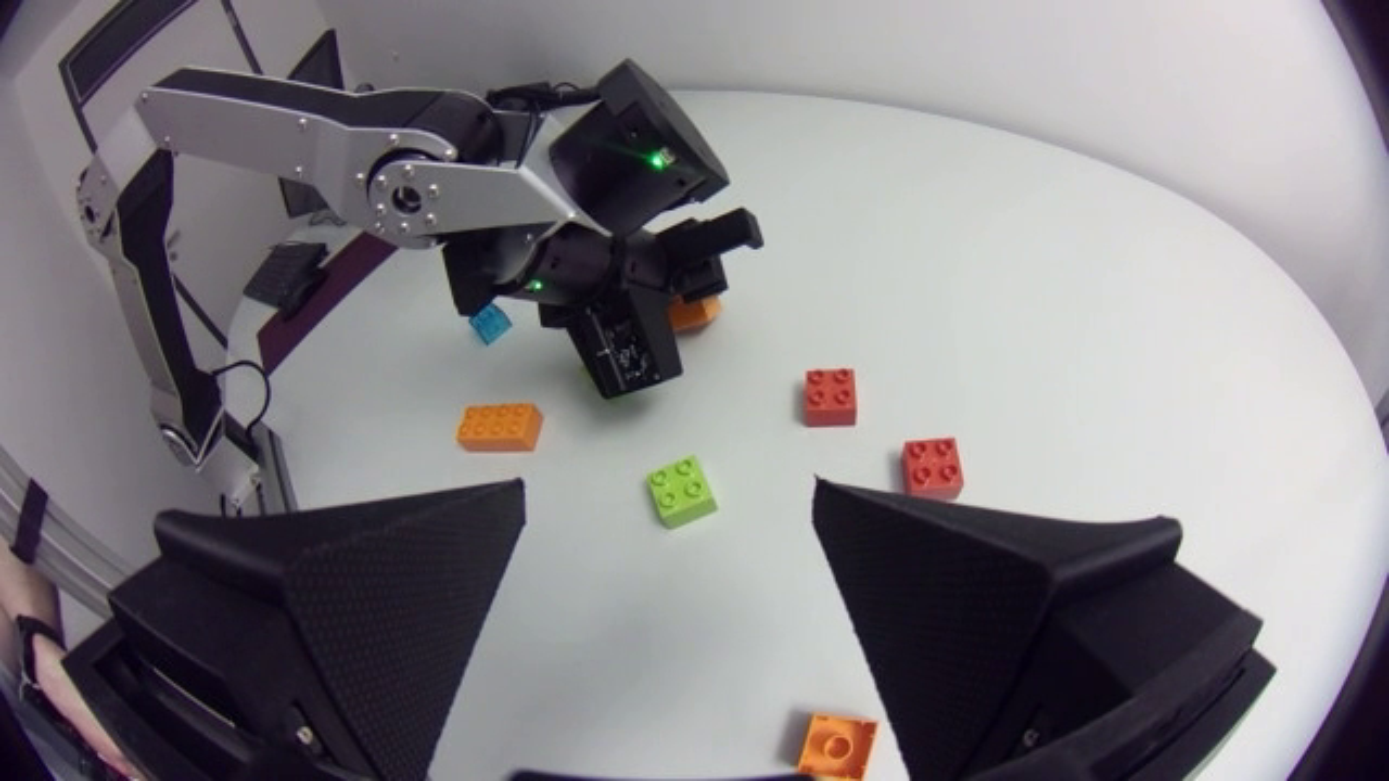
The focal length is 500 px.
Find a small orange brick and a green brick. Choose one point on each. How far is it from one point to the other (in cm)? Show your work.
Small orange brick: at (500, 426), depth ≈ 34.1 cm
Green brick: at (678, 484), depth ≈ 27.8 cm
Gap across the image ≈ 13.1 cm
Depth gap = 34.1 − 27.8 = 6.3 cm
Distance = √(gap across the image² + depth gap²) = √(13.1² + 6.3²) = 14.5 cm
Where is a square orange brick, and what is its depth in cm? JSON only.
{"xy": [836, 749], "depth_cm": 16.3}
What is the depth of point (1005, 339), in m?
0.300
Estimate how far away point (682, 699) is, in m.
0.212
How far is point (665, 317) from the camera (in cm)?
27.2
